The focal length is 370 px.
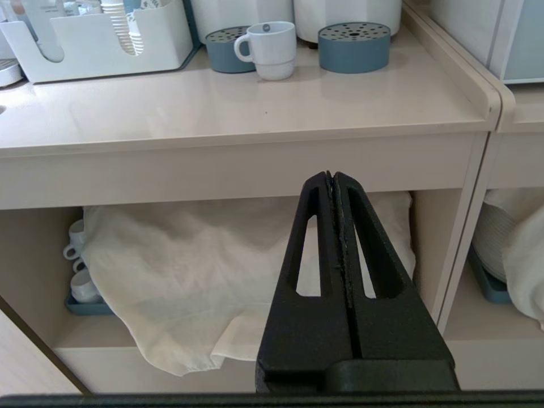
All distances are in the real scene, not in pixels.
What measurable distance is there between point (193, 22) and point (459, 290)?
0.803m

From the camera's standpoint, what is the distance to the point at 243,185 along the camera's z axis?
19.77 inches

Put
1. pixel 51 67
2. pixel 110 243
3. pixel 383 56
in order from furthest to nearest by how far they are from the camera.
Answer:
pixel 110 243 → pixel 51 67 → pixel 383 56

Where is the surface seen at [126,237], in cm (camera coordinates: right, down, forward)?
(-30.6, 7.0, 80.3)

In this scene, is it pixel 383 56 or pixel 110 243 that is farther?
pixel 110 243

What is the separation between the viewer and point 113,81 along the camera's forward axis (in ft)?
2.158

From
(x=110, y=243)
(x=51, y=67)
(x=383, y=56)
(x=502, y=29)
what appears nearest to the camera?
(x=502, y=29)

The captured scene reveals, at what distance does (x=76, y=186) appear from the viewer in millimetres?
527

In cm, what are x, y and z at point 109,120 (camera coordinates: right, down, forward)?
(-22.3, -11.5, 52.4)

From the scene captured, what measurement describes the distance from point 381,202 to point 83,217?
703 millimetres

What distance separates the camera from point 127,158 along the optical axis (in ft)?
1.608

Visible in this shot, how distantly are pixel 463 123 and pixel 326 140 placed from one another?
16.3cm

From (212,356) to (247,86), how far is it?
1.771 feet

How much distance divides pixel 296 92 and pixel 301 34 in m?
0.227

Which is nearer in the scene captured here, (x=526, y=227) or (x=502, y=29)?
(x=502, y=29)

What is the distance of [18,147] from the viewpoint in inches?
19.39

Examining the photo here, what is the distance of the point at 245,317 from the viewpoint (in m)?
0.779

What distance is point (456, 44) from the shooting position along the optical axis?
1.816 feet

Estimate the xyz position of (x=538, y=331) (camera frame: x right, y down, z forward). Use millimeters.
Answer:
(539, 258, 697)

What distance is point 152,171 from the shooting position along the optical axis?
49.9cm

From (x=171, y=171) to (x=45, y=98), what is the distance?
0.297 m

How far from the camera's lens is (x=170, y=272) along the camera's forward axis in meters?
0.777

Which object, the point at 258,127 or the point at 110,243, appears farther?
the point at 110,243
